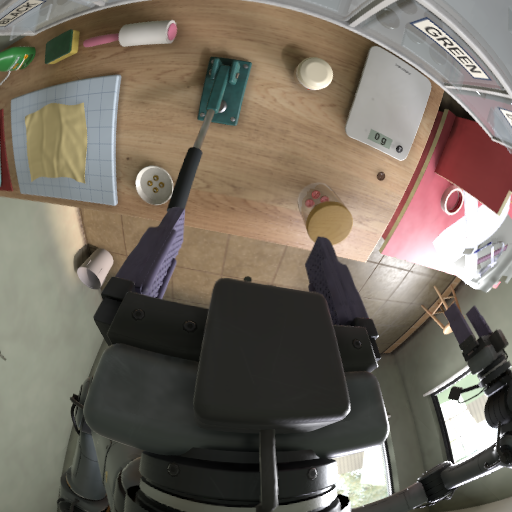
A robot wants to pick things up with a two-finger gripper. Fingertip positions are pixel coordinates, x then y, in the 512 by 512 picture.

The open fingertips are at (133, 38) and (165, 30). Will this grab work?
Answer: No

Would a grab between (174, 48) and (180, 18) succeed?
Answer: No

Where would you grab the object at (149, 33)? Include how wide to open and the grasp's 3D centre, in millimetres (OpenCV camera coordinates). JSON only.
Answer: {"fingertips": [[145, 49], [153, 19]], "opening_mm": 70, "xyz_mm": [-203, -421, 232]}

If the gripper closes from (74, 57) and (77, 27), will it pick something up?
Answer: Yes

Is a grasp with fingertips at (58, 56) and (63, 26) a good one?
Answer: No

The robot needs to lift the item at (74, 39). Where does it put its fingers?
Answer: [[71, 59], [75, 27]]

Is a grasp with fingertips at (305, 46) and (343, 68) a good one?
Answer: No

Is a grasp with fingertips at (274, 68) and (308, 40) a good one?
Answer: No

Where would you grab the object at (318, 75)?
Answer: [[298, 57], [324, 92]]

